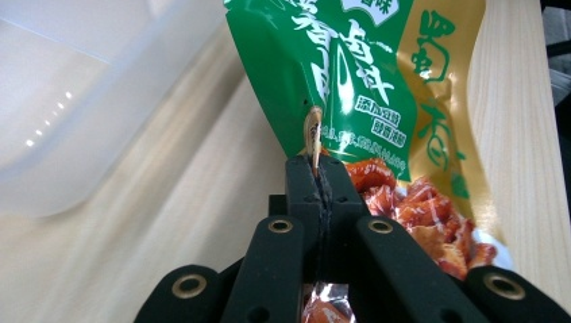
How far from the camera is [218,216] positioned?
0.443 feet

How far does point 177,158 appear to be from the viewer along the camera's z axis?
0.473 ft

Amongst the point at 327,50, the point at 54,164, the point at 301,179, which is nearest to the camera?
the point at 301,179

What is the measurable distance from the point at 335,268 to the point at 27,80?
0.582ft

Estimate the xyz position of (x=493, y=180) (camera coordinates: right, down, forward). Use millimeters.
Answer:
(119, 11, 167)

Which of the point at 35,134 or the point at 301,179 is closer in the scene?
the point at 301,179

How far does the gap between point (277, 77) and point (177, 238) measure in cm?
8.1

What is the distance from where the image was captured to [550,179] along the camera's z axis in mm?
173

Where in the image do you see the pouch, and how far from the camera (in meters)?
[377,100], 0.125 meters

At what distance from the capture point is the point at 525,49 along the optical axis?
226 millimetres

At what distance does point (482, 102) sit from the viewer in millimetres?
193

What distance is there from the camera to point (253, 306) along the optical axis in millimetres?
48

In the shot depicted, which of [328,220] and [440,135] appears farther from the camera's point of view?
[440,135]

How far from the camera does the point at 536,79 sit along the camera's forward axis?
0.695 feet

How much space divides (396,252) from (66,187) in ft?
0.455

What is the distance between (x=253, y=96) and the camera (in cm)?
16.8

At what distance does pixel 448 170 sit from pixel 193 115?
13.1cm

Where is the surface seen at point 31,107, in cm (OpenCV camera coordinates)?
(-12.6, -2.7, 14.4)
